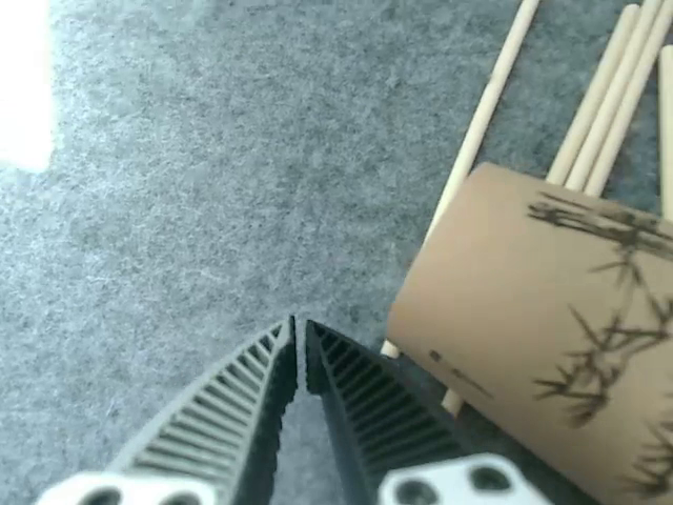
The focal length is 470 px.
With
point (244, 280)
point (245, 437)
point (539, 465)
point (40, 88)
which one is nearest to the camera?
point (245, 437)

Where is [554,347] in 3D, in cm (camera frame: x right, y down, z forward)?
(4.2, 1.8, 9.0)

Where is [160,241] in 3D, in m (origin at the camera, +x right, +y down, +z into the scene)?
(-0.061, -0.004, 0.166)

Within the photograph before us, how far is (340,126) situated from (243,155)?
37 millimetres

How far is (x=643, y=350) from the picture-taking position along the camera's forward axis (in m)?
0.084

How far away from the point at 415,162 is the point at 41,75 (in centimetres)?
15.1

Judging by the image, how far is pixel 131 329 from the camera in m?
0.158

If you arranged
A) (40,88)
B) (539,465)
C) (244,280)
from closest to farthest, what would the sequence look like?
(539,465) < (244,280) < (40,88)

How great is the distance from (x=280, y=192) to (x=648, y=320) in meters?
0.117

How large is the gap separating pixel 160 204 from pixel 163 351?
52 millimetres

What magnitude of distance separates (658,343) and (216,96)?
6.27 inches

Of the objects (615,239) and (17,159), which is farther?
(17,159)

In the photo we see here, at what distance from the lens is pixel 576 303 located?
0.090 metres

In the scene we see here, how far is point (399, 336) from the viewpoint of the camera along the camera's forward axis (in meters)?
0.113

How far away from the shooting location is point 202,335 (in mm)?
156

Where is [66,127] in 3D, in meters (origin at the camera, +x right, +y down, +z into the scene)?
(-0.102, -0.047, 0.181)

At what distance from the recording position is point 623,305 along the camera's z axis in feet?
0.286

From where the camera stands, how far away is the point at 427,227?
16.0 centimetres

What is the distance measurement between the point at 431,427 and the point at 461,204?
0.154ft

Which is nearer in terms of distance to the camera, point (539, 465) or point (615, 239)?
point (615, 239)

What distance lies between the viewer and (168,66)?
18.5cm

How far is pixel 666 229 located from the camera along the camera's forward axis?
0.313 ft

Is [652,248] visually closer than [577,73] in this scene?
Yes
